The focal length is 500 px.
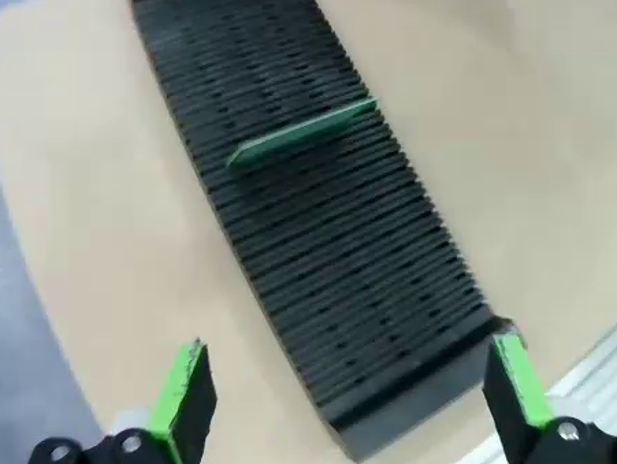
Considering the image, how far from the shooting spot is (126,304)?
0.377 meters

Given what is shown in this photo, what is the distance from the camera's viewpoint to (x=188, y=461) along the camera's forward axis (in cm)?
11.0

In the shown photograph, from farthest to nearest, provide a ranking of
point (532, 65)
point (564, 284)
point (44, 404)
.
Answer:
point (44, 404), point (532, 65), point (564, 284)

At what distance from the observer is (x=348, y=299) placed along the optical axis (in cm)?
40.0

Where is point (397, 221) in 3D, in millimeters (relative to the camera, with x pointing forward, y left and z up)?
(429, -78, 9)

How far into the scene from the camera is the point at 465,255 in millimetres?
458

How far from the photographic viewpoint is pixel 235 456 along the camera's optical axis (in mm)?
364

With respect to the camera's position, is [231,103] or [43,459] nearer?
[43,459]

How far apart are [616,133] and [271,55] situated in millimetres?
458

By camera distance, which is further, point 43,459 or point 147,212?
point 147,212

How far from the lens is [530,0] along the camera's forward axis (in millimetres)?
597

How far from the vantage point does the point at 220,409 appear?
37.0 centimetres

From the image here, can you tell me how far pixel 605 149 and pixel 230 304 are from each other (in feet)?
1.612

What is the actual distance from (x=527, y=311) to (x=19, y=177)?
0.493m

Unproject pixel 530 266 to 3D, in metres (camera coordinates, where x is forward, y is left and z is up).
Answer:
(0.472, -0.226, -0.037)

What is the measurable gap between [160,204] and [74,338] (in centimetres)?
13.2

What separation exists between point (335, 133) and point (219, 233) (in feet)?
0.449

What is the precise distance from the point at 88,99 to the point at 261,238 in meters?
0.206

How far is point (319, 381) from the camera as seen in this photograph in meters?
0.378

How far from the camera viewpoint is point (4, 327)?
1.050 metres

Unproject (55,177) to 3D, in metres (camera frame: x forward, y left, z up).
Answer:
(0.391, 0.221, 0.045)

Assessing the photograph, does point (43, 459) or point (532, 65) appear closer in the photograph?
point (43, 459)

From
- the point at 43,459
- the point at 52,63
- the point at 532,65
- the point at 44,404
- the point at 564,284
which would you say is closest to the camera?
the point at 43,459
